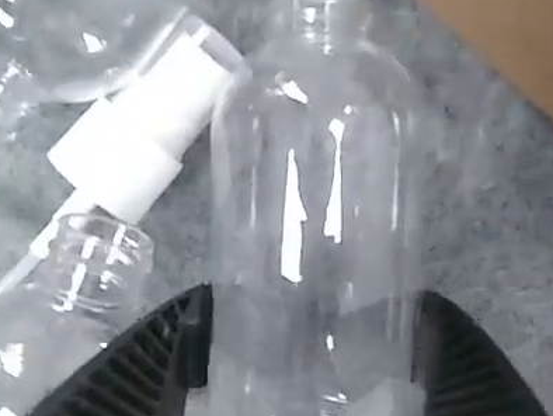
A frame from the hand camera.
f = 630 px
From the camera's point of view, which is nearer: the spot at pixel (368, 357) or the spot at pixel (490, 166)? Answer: The spot at pixel (368, 357) is closer to the camera.
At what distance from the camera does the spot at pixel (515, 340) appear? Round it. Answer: It's about 15 centimetres away.
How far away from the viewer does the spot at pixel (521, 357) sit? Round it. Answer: I'd say 15 centimetres.
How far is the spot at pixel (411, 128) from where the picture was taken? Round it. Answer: Roughly 14 centimetres.
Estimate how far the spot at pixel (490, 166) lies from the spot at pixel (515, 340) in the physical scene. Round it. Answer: That's roughly 4 centimetres.
